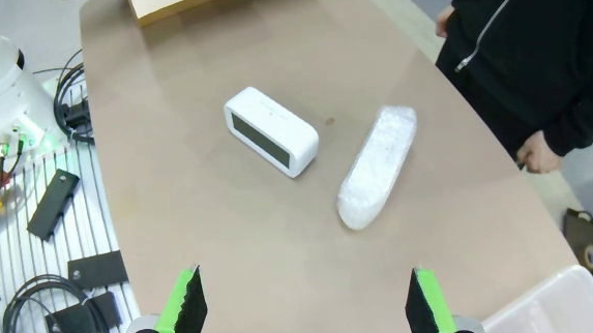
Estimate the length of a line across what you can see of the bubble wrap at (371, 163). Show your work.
Real size: about 5.4 cm
Opposite edges: (357, 156), (397, 176)
Size in the image = sqrt((397 - 357)^2 + (176 - 156)^2) = 45 px
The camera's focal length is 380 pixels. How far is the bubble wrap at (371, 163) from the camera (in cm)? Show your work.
Depth = focal length * real size / size in the image = 380 * 5.4 / 45 = 45.6 cm
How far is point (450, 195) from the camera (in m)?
0.506
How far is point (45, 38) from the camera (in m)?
2.080
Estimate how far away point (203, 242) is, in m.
0.481
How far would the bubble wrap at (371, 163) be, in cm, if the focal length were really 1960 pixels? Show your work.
Depth = focal length * real size / size in the image = 1960 * 5.4 / 45 = 235.2 cm
